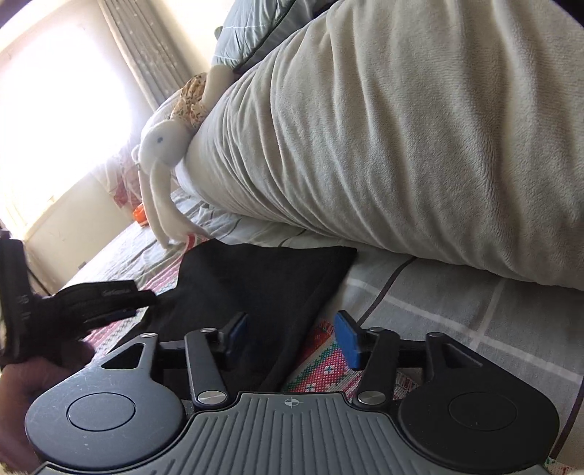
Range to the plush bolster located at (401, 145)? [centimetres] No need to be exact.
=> 9 centimetres
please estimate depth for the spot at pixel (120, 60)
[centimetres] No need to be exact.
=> 146 centimetres
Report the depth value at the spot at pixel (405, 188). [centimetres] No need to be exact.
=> 10 centimetres
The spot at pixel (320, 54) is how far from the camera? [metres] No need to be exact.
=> 0.11 metres
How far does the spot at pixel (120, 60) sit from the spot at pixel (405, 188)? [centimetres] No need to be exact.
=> 252 centimetres
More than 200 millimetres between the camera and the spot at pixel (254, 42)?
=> Yes
